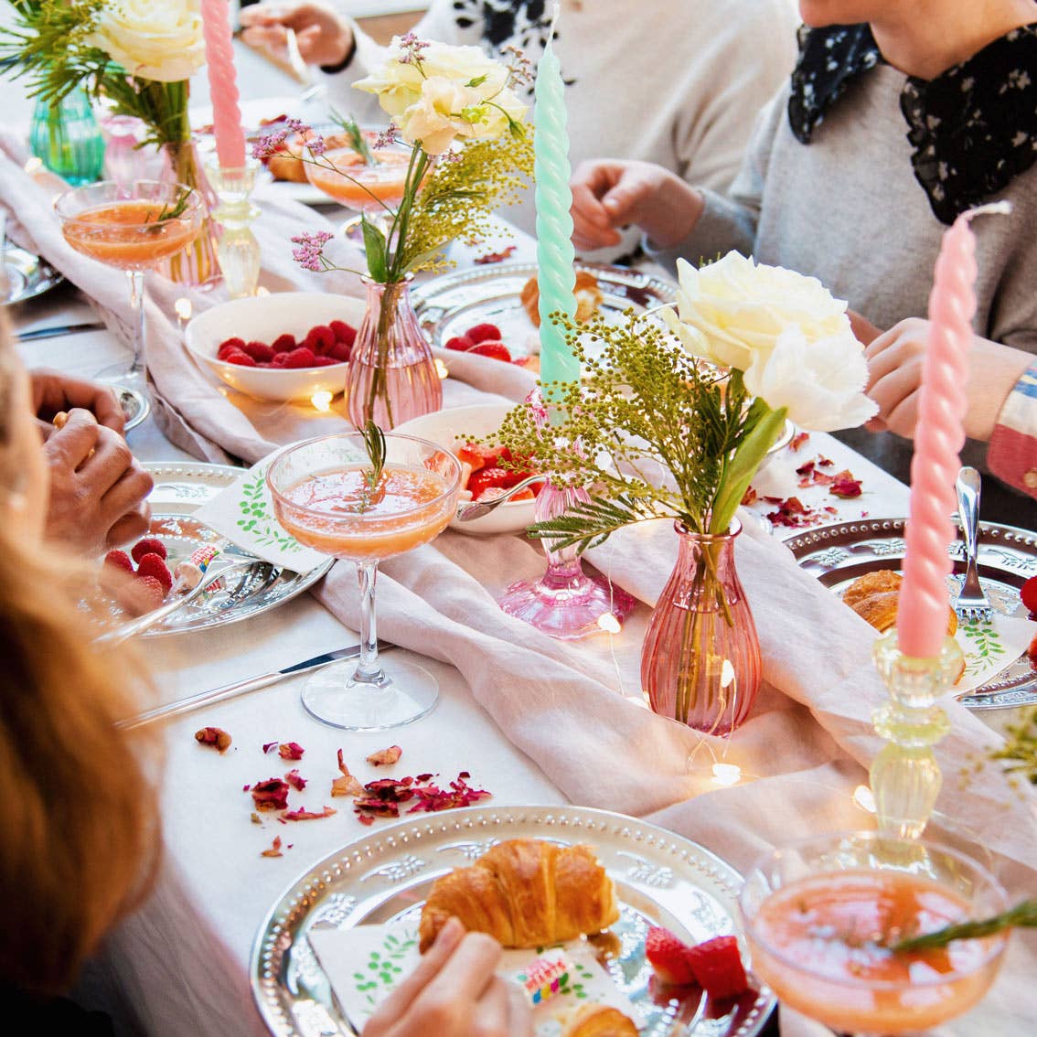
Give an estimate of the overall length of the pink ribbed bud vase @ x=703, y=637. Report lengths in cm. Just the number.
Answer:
10.4
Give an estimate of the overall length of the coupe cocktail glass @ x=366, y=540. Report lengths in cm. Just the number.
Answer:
16.6
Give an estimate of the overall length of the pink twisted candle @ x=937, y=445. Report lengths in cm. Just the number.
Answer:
19.2
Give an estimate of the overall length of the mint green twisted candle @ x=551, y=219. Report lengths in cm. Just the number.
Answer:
21.4
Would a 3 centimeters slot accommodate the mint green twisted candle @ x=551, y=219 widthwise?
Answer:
yes
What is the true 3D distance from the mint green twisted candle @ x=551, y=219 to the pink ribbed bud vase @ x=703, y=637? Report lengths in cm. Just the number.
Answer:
26.0
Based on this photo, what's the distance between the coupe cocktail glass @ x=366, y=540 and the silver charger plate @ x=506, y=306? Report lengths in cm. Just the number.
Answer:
61.5
